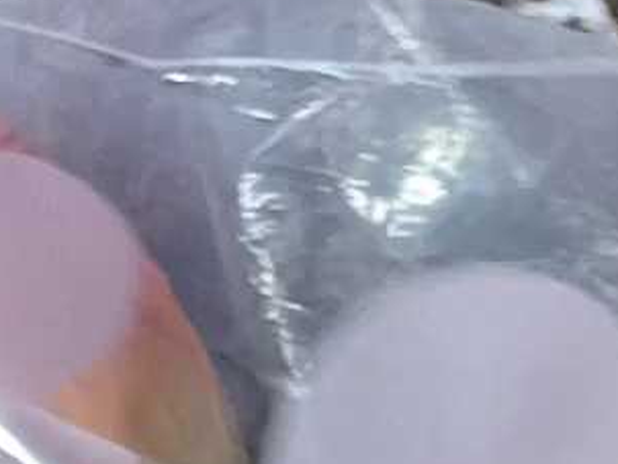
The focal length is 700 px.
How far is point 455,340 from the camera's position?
0.314ft

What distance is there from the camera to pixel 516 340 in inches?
3.65

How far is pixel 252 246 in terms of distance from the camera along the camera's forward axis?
0.110m

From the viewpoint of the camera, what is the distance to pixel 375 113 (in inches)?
4.16

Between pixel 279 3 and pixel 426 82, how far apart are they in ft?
0.125

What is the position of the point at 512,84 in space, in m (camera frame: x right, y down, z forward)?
(0.029, -0.022, 0.098)

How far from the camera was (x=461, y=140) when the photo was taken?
100mm

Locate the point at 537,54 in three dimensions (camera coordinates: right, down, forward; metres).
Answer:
(0.033, -0.027, 0.097)

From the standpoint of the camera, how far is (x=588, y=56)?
0.093 m

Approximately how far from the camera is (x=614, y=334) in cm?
8.7

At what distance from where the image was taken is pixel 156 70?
0.133 m

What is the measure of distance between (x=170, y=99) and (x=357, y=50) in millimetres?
37

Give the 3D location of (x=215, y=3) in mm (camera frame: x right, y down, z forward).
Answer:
(-19, -46, 135)

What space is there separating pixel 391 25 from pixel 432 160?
25 mm

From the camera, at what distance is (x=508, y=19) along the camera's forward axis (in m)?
0.101
